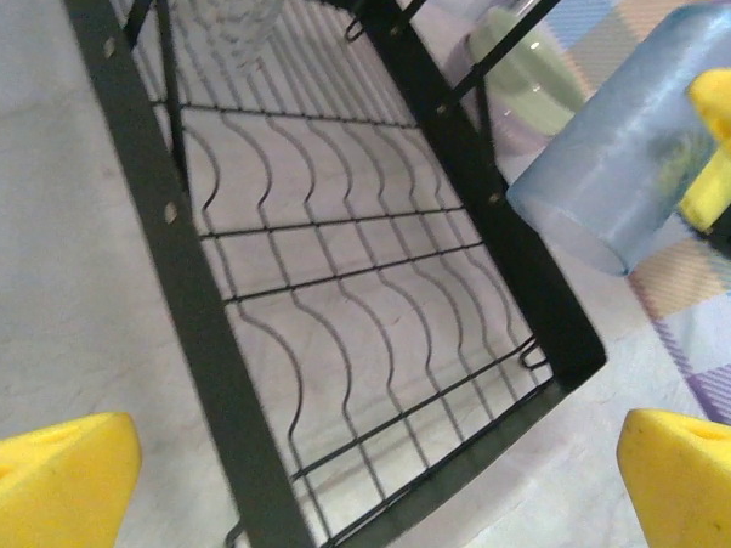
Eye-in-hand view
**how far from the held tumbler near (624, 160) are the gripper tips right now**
0.21 meters

